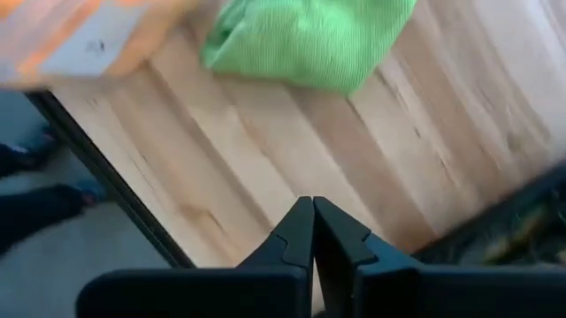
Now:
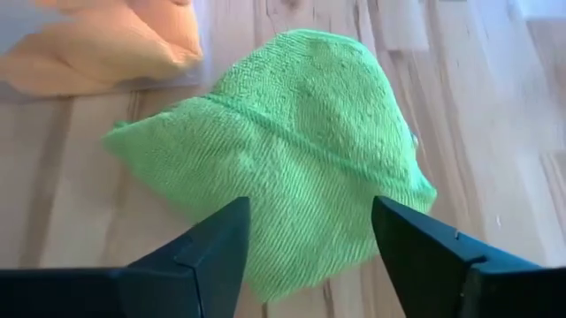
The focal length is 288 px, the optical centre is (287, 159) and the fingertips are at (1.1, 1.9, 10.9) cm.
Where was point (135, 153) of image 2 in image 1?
[239, 60]
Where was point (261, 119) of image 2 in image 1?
out of view
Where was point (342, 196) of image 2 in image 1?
[366, 10]
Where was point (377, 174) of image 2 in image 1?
out of view
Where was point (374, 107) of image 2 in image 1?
out of view
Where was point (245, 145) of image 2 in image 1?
[298, 13]
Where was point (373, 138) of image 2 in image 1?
out of view
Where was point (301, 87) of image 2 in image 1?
out of view
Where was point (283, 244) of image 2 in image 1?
[348, 58]
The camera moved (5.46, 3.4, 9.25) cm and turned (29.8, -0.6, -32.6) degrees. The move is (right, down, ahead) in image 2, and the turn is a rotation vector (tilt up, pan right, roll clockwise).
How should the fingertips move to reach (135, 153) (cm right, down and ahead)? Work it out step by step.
Match in image 1: (239, 60)
Lens distortion: small
With the camera's turn undone = (239, 60) rotated by (-29.8, 0.6, 32.6) degrees = (261, 197)
Disparity in x = 261 - 135 = 126 px
Pixels from centre = 261 - 287 = -26 px
Depth = (focal length · move right - pixels from centre · move ahead) / disparity = (288 · 5.46 - (-26) · 9.25) / 126 = (1572.48 - (-240.5)) / 126 = 1812.98 / 126 = 14.4 cm
Right of the camera = (x - centre x) · depth / focal length = (135 - 287) · 14.4 / 288 = -7.6 cm
Down from the camera = (y - centre y) · depth / focal length = (153 - 159) · 14.4 / 288 = -0.3 cm
From the fingertips = (right, down, depth) - fingertips = (-7.6, -0.3, 14.4) - (1.1, 1.9, 10.9) = (-8.7, -2.2, 3.5) cm
Between the fingers? no
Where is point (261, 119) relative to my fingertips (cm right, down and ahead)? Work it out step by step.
Match in image 1: out of view, so can't triangulate
Depth ≈ 14.7 cm
Right of the camera = (x - centre x) · depth / focal length = (261 - 287) · 14.7 / 288 = -1.3 cm
Down from the camera = (y - centre y) · depth / focal length = (119 - 159) · 14.7 / 288 = -2.0 cm
From the fingertips = (right, down, depth) - fingertips = (-1.3, -2.0, 14.7) - (1.1, 1.9, 10.9) = (-2.4, -3.9, 3.8) cm
Between the fingers? no
